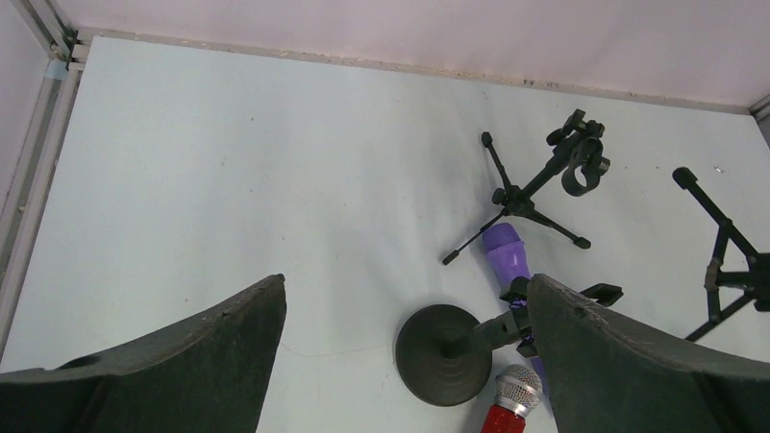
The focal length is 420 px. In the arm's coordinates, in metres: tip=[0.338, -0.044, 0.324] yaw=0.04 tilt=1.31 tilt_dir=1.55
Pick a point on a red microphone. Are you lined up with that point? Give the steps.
Red microphone: pixel (519, 389)
Where the gripper would land, going straight down: (339, 374)
Error right in the picture ≈ 0.181 m
Error up in the picture ≈ -0.015 m
Picture right, in the arm's axes = (cos(yaw), sin(yaw)) = (cos(0.04), sin(0.04)) = (0.999, 0.040)
Picture up, in the arm's axes = (-sin(yaw), cos(yaw)) = (-0.040, 0.999)
Move = error right * picture right + error up * picture up = 0.181 * (0.999, 0.040) + (-0.015) * (-0.040, 0.999) = (0.181, -0.008) m
Target = tip + move = (0.338, -0.044) + (0.181, -0.008) = (0.519, -0.052) m
Distance to move = sqrt(0.181^2 + (-0.008)^2) = 0.181 m
Lined up (within 0.02 m)? 0.181 >= 0.02, so no
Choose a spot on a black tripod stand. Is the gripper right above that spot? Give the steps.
Black tripod stand: pixel (576, 138)
Where the gripper would land, going straight down: (339, 374)
Error right in the picture ≈ 0.198 m
Error up in the picture ≈ 0.202 m
Picture right, in the arm's axes = (cos(yaw), sin(yaw)) = (cos(0.04), sin(0.04)) = (0.999, 0.040)
Picture up, in the arm's axes = (-sin(yaw), cos(yaw)) = (-0.040, 0.999)
Move = error right * picture right + error up * picture up = 0.198 * (0.999, 0.040) + 0.202 * (-0.040, 0.999) = (0.190, 0.210) m
Target = tip + move = (0.338, -0.044) + (0.190, 0.210) = (0.528, 0.166) m
Distance to move = sqrt(0.190^2 + 0.210^2) = 0.283 m
Lined up (within 0.02 m)? 0.283 >= 0.02, so no
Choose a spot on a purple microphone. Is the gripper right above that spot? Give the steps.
Purple microphone: pixel (502, 240)
Where the gripper would land, going straight down: (339, 374)
Error right in the picture ≈ 0.178 m
Error up in the picture ≈ 0.151 m
Picture right, in the arm's axes = (cos(yaw), sin(yaw)) = (cos(0.04), sin(0.04)) = (0.999, 0.040)
Picture up, in the arm's axes = (-sin(yaw), cos(yaw)) = (-0.040, 0.999)
Move = error right * picture right + error up * picture up = 0.178 * (0.999, 0.040) + 0.151 * (-0.040, 0.999) = (0.172, 0.158) m
Target = tip + move = (0.338, -0.044) + (0.172, 0.158) = (0.510, 0.114) m
Distance to move = sqrt(0.172^2 + 0.158^2) = 0.234 m
Lined up (within 0.02 m)? 0.234 >= 0.02, so no
